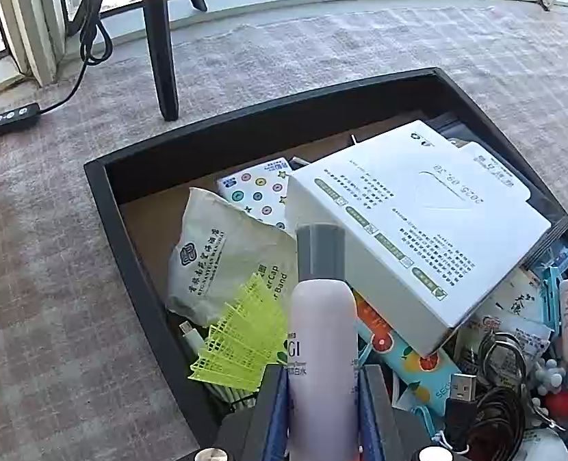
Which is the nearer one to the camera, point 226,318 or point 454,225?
point 226,318

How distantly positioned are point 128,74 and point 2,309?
0.243 metres

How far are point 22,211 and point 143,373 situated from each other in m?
0.164

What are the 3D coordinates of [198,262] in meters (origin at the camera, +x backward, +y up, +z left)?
(-0.237, -0.018, 0.049)

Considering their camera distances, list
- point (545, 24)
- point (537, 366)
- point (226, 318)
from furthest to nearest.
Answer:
1. point (545, 24)
2. point (537, 366)
3. point (226, 318)

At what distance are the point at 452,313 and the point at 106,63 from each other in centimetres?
38.6

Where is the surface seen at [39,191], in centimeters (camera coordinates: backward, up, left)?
(-29.4, 3.5, 19.5)

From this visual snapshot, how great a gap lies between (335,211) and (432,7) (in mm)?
487

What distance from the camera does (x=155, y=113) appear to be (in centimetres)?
34.6

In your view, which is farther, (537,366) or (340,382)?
(537,366)

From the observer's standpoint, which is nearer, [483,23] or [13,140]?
[13,140]

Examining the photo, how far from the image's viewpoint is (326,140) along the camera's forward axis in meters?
0.347

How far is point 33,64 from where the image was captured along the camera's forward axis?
1.090 ft

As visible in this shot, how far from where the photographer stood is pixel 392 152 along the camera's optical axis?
9.94 inches

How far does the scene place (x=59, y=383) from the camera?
22.6 centimetres

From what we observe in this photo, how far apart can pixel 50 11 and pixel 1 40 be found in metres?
0.075

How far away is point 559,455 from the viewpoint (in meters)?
0.173

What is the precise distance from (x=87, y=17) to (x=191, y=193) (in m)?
0.179

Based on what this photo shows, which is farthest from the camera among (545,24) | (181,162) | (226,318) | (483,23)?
(545,24)

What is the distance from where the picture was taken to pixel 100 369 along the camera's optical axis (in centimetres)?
23.5

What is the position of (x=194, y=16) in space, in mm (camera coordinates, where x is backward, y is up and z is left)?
(-412, 236, 101)

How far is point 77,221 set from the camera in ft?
0.934

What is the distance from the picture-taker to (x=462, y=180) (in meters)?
0.241
